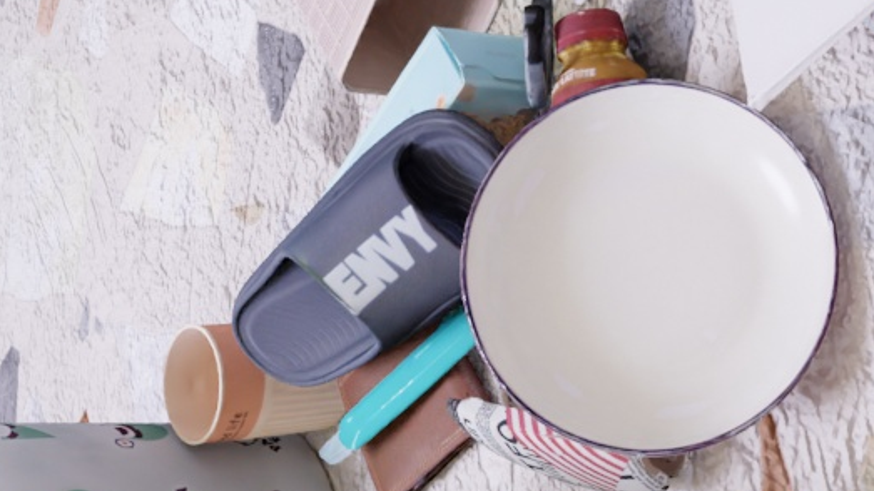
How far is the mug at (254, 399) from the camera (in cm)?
109.0
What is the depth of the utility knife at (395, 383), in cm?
97.6
